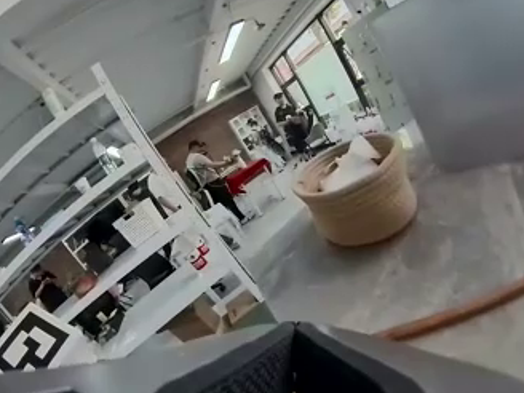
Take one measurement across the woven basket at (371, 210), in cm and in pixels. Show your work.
Physical size ≈ 11.9 cm
Edges: (309, 207), (408, 178)
Apparent size = √((408 − 309)² + (207 − 178)²) = 103 px
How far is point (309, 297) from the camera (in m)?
0.271
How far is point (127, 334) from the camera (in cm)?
123.9
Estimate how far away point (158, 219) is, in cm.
153.0
